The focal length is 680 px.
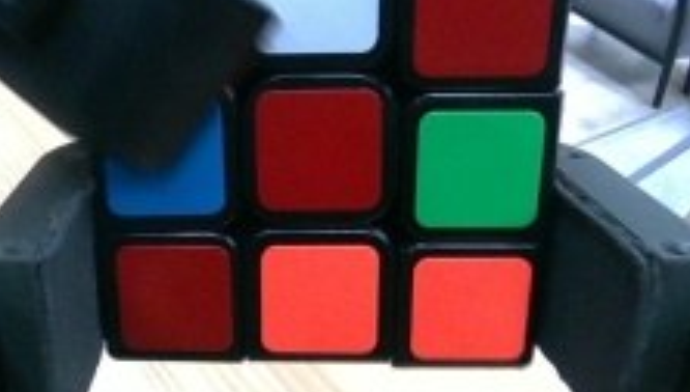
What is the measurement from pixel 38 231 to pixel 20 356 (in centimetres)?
1.2

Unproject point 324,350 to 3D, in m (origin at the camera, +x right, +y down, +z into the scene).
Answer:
(-0.003, 0.023, 0.104)

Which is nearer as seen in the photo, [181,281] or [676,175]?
[181,281]

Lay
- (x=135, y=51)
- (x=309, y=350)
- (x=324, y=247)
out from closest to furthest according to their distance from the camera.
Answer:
(x=135, y=51) → (x=324, y=247) → (x=309, y=350)

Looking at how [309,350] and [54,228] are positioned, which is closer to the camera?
[54,228]

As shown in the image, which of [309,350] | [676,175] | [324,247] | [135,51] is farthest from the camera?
[676,175]

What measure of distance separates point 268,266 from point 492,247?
0.089 feet

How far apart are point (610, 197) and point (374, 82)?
0.100 ft

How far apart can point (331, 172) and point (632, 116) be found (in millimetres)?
3016

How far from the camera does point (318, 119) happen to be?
0.08 m

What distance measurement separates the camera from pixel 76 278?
0.07 m

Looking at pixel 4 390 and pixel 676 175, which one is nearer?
pixel 4 390

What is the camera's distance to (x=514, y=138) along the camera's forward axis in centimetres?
8.2

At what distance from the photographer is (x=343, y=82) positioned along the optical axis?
7.7 centimetres

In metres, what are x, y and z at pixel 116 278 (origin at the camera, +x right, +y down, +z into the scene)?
(-0.028, 0.010, 0.082)

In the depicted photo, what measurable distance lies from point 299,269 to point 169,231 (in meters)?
0.02

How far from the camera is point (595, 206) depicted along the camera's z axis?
3.19 inches

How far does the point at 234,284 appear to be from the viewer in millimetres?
83

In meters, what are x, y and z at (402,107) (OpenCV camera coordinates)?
(0.006, -0.010, 0.080)

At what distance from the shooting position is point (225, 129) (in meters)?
0.09

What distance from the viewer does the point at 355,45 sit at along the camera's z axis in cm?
7.6

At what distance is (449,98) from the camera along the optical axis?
3.13 inches

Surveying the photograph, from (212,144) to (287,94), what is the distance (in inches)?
0.64
